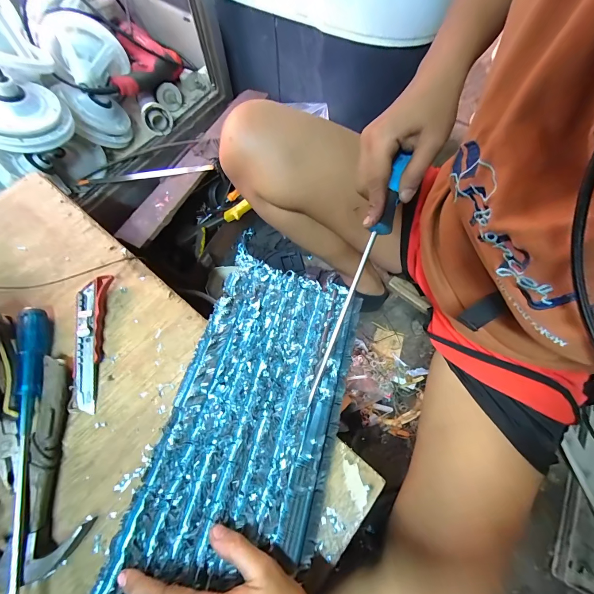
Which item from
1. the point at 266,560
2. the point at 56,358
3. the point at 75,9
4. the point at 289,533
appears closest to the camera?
the point at 266,560

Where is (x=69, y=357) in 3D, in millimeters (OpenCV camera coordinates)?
(-268, 71, 350)

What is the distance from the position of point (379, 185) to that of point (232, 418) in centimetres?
27.0

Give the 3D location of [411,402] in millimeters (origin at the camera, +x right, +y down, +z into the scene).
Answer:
(249, 229, 643)

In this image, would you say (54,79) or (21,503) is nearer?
(21,503)

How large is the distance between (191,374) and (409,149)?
0.313 m

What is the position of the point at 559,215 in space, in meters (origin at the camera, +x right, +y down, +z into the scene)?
(0.158, -0.049, 0.178)

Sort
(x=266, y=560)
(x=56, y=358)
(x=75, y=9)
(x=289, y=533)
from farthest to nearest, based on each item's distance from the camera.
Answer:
(x=75, y=9) > (x=56, y=358) > (x=289, y=533) > (x=266, y=560)

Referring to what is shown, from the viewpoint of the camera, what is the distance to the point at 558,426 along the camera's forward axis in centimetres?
38.3

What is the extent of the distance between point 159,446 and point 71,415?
0.407 ft

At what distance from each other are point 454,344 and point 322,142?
35.0 centimetres

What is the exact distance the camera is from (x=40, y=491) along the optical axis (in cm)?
28.7

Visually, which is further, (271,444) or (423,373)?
(423,373)

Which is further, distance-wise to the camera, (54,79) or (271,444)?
(54,79)

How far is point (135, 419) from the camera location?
0.326m

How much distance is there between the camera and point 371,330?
70.0 centimetres

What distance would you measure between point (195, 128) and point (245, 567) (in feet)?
2.589

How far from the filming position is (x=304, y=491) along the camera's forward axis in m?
0.282

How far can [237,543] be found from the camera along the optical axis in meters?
0.245

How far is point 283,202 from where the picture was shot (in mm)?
412

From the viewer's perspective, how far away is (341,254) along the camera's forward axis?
51.7cm

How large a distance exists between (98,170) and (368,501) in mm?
712

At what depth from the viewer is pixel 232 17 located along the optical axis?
581 mm
